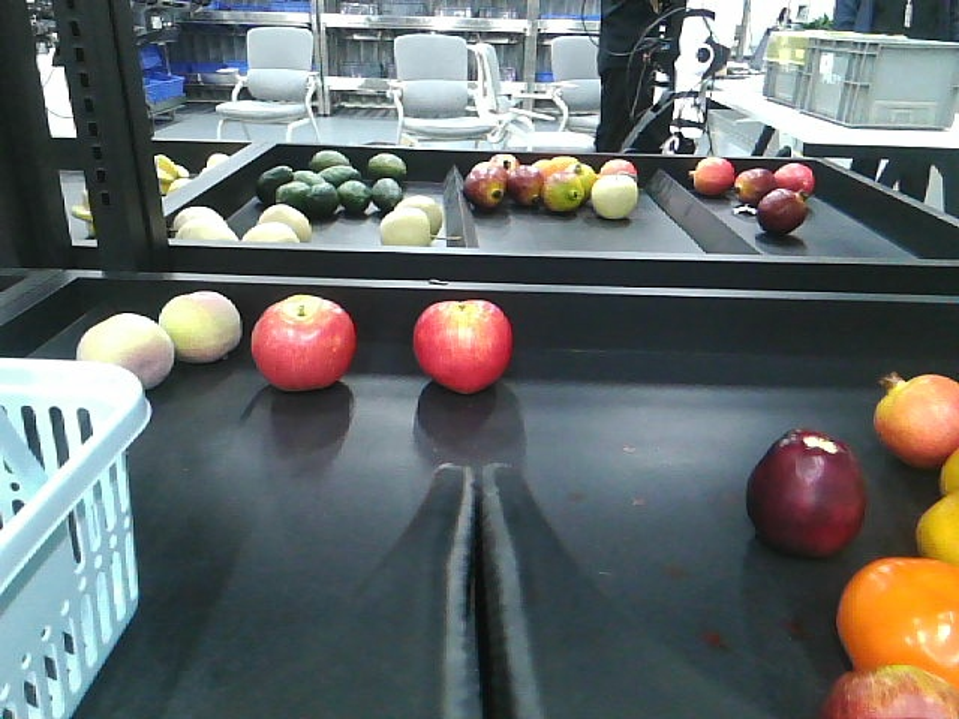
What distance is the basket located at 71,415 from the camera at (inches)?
17.3 in
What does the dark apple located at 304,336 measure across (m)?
0.098 m
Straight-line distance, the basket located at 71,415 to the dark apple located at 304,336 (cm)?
27.0 cm
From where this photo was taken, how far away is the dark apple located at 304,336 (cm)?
69.3 cm
